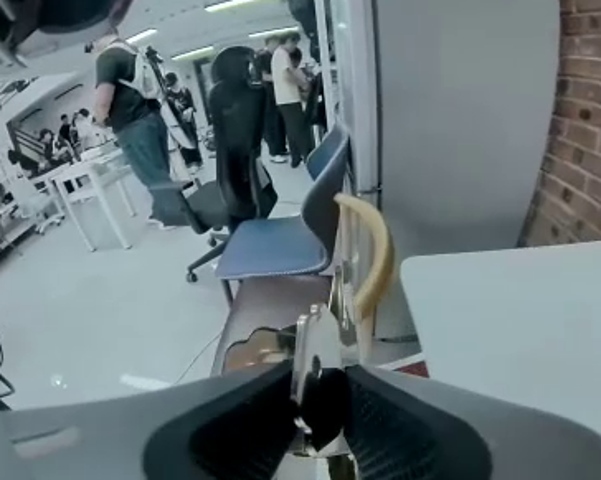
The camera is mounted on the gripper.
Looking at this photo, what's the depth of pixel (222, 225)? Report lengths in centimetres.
115.6 centimetres

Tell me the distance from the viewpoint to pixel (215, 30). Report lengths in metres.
3.605 metres

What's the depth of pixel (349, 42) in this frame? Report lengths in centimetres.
42.1 centimetres

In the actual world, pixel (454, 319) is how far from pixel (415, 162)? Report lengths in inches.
17.5 inches

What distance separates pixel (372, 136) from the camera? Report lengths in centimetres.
50.6 centimetres

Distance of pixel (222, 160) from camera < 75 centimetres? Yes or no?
no

